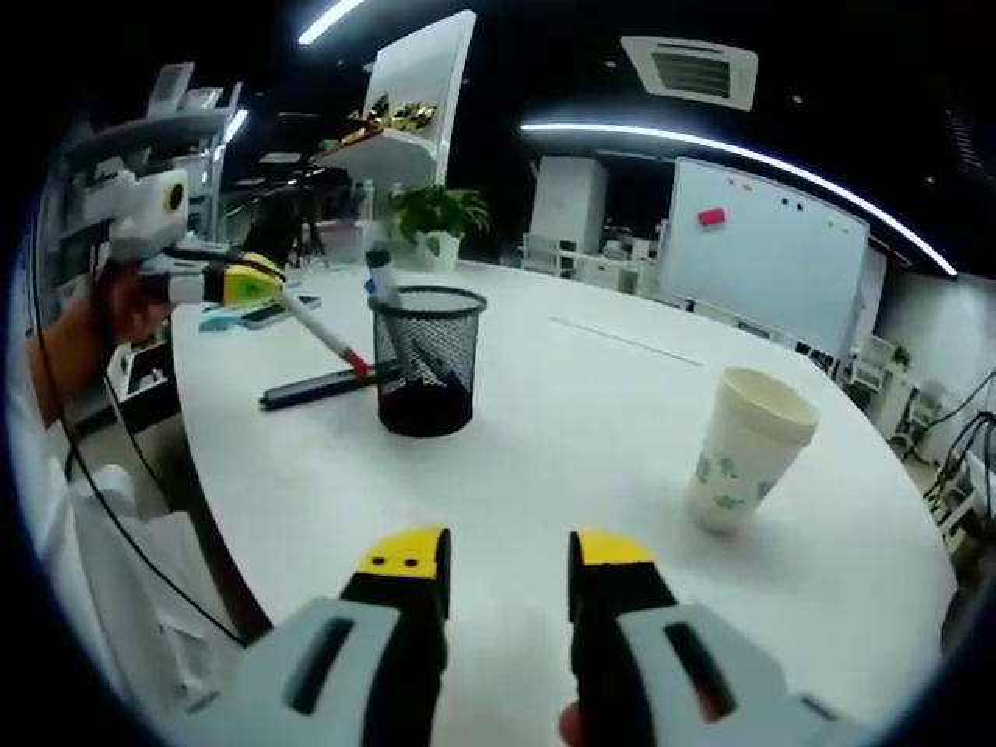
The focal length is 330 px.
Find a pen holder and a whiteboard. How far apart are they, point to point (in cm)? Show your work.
Pen holder: pixel (427, 335), depth ~ 20.5 cm
Whiteboard: pixel (780, 265), depth ~ 89.0 cm
Gap in the image plane ~ 115.0 cm
Depth gap = 89.0 - 20.5 = 68.5 cm
Straight-line distance = sqrt(gap in the image plane**2 + depth gap**2) = sqrt(115.0**2 + 68.5**2) = 133.9 cm
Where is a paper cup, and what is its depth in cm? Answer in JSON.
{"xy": [763, 424], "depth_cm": 13.2}
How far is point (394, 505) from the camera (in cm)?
17.4
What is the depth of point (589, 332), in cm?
56.3
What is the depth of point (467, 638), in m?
0.106
